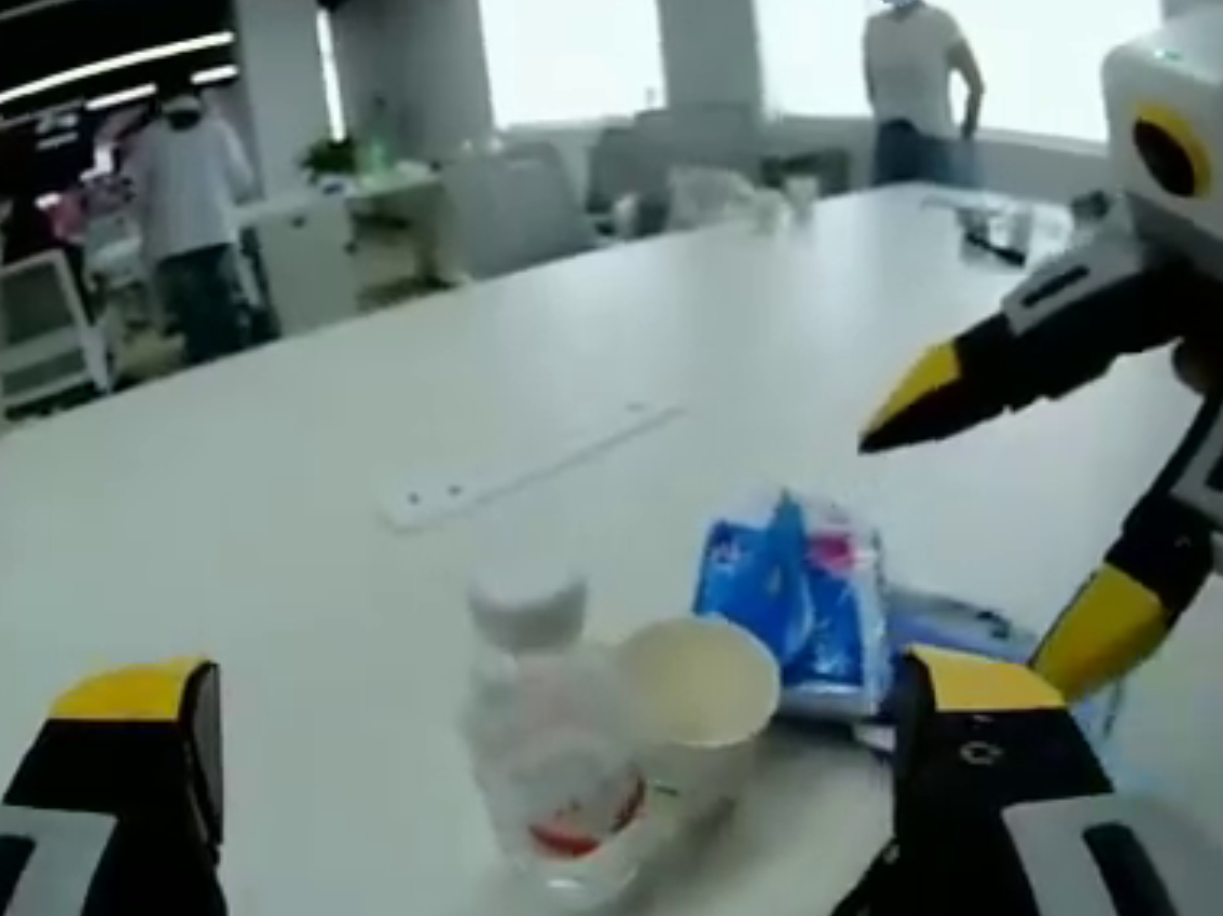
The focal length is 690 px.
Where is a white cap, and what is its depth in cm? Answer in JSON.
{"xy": [522, 603], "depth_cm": 16.8}
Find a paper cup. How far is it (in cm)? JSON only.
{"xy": [703, 678], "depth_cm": 25.2}
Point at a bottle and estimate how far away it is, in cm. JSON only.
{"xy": [551, 733], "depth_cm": 17.7}
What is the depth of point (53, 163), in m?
2.460
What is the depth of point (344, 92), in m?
5.887
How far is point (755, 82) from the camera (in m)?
2.673
